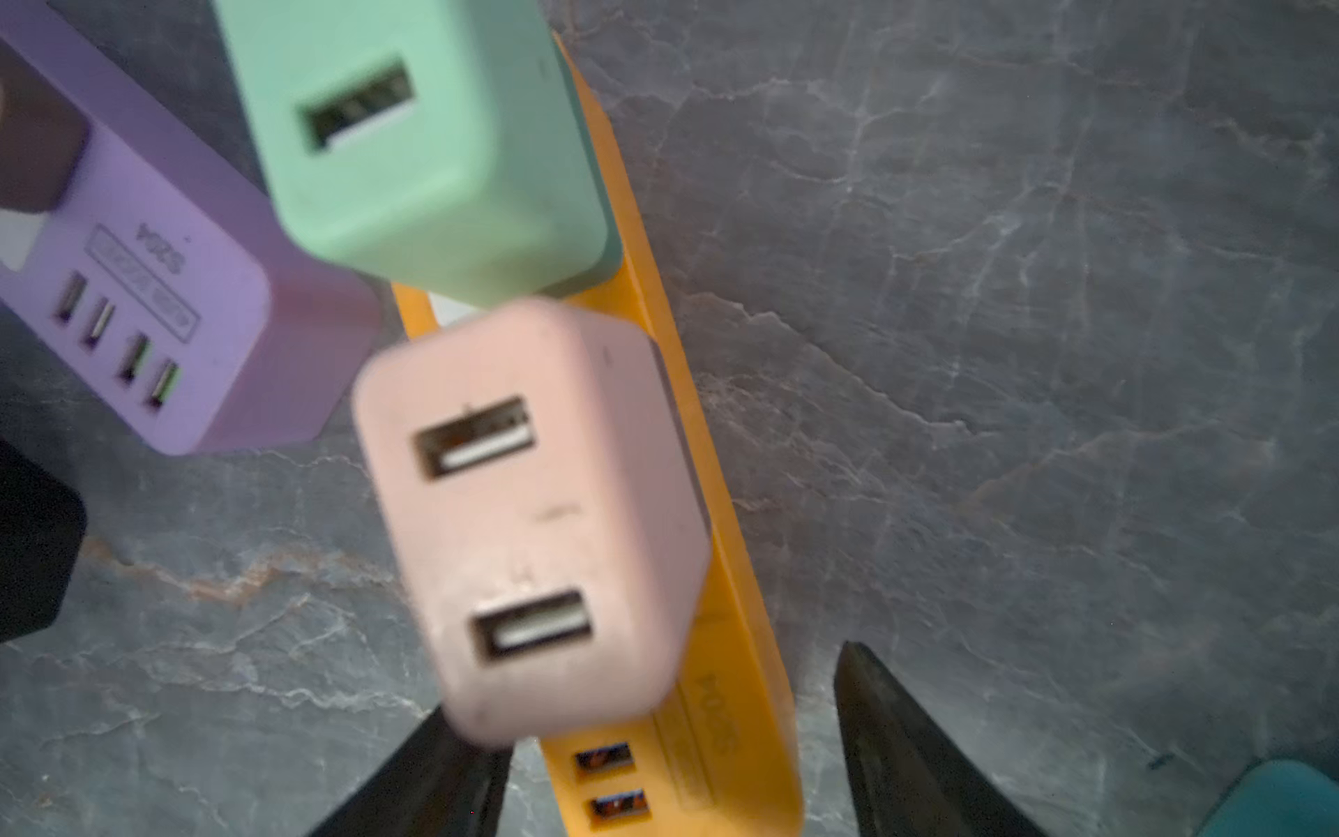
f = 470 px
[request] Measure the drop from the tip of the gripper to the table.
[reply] The tips are 2.8 cm up.
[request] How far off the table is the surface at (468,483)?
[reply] It's 7.6 cm up.
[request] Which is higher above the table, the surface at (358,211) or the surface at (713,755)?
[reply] It's the surface at (358,211).
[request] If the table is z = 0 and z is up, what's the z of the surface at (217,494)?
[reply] Its height is 0.0 cm.
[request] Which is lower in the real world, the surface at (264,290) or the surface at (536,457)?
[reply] The surface at (264,290) is lower.
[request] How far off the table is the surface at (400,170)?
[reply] Its height is 7.6 cm.
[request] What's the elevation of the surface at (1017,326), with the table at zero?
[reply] Its height is 0.0 cm.
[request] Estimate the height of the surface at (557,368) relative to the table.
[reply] Its height is 7.6 cm.
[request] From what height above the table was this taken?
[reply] The camera is at 11.8 cm.
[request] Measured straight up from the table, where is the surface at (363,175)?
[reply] It's 7.6 cm up.
